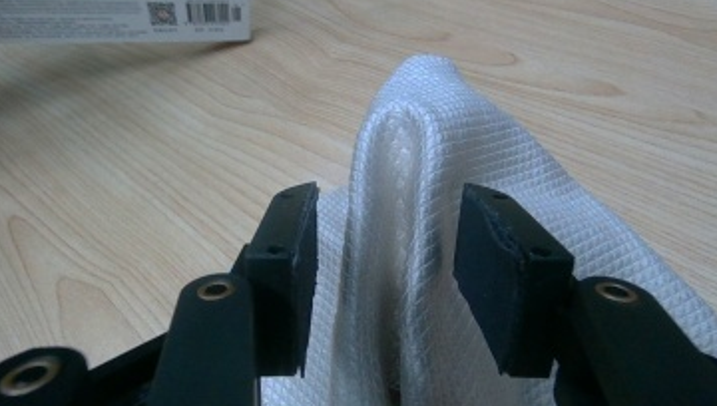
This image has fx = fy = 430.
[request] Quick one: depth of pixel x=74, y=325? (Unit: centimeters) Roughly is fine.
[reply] Pixel x=74, y=325 sits about 17cm away.
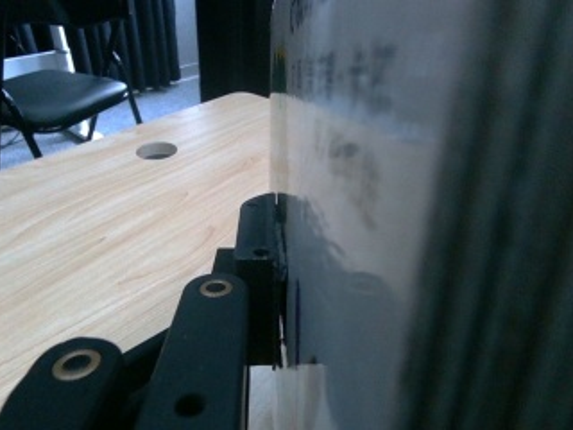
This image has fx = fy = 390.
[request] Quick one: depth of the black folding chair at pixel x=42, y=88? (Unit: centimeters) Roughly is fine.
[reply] The black folding chair at pixel x=42, y=88 sits about 112cm away.
